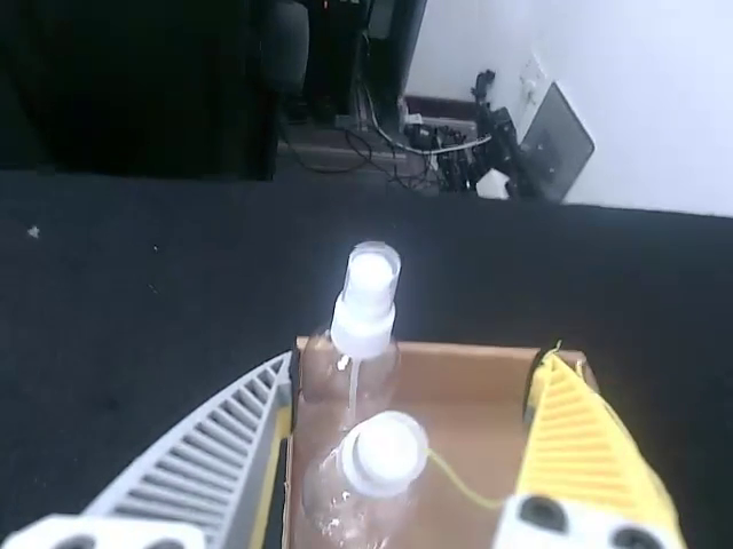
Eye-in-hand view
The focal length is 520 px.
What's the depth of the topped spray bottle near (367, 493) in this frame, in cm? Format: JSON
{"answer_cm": 12.9}
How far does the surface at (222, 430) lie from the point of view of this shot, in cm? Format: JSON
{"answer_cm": 9.6}
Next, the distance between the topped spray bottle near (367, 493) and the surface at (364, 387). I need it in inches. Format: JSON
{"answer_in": 2.9}
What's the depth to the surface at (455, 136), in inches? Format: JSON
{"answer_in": 58.3}
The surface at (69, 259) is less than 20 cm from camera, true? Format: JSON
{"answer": false}
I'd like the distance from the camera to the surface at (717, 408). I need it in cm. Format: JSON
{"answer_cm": 33.3}
